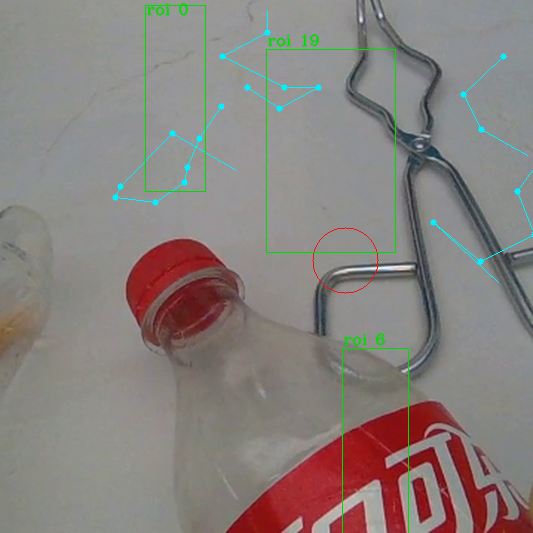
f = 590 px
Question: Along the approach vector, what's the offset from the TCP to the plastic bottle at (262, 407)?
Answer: 2.9 cm

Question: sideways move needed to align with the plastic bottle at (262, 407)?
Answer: 0.4 cm right

